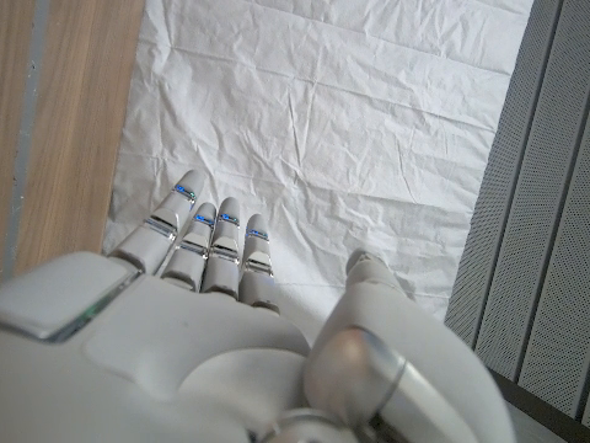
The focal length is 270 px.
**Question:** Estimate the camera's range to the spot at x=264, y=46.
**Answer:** ~21.9in

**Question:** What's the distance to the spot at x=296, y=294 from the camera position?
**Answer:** ~23.8in

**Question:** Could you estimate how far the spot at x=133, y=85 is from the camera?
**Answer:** ~19.2in

